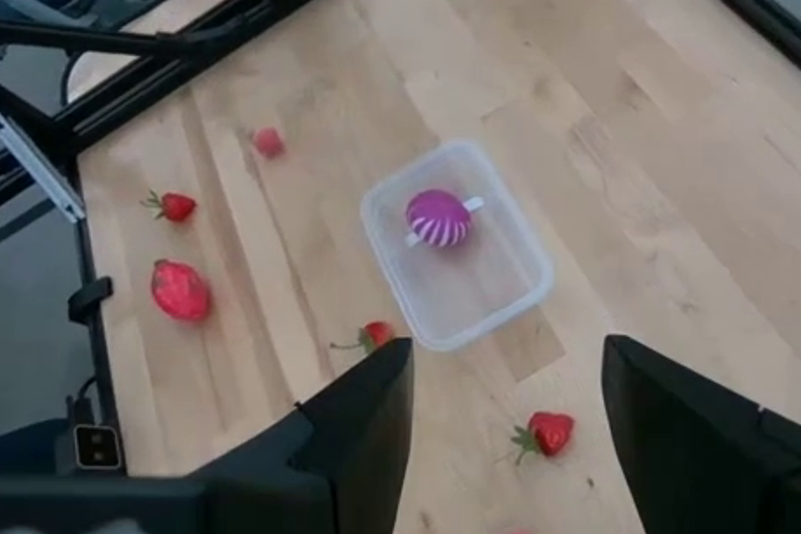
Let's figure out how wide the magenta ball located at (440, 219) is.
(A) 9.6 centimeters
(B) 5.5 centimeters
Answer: B
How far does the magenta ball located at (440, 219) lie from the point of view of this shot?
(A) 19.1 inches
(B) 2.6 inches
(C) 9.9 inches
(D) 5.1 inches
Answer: A
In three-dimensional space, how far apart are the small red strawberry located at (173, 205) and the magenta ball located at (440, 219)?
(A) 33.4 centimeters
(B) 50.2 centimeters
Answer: A
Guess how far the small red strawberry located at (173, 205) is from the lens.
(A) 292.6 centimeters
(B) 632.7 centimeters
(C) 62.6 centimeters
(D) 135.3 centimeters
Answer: C
